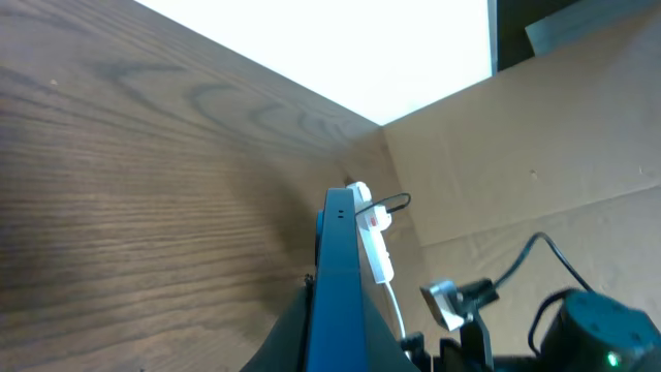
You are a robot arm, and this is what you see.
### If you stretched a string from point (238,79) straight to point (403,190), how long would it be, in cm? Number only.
72

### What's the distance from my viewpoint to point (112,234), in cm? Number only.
26

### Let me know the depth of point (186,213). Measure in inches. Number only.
13

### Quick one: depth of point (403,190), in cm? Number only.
108

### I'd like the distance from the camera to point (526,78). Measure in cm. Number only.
90

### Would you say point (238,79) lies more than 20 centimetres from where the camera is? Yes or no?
yes

